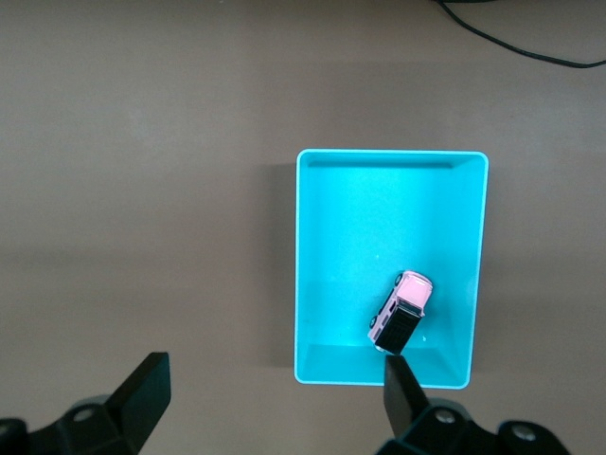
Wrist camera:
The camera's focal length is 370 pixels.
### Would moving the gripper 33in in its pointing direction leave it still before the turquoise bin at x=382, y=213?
no

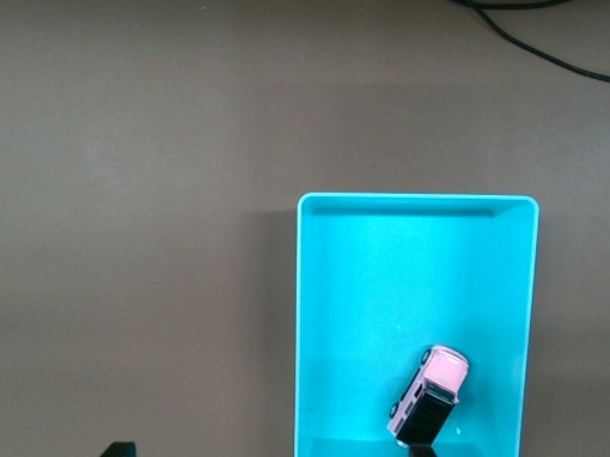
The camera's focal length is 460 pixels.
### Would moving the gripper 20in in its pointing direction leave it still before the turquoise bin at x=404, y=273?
no

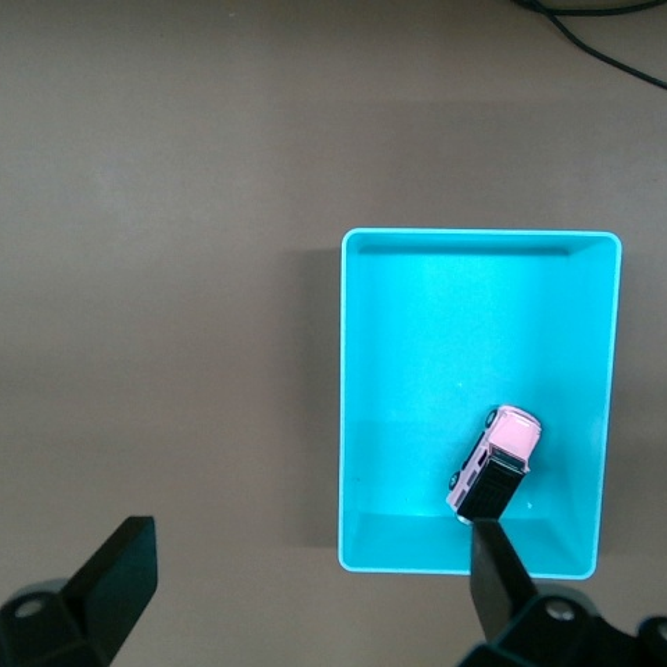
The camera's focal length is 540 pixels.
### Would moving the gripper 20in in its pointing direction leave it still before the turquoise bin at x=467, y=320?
no

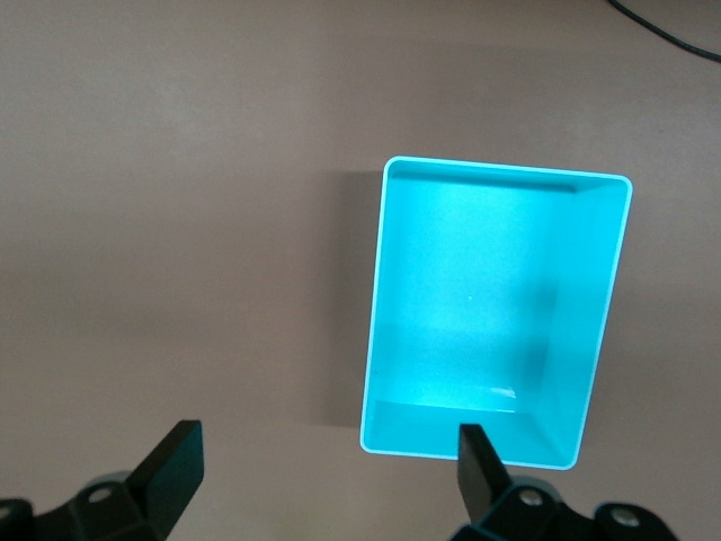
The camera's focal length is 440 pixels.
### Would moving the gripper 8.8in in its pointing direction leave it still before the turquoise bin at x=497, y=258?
yes

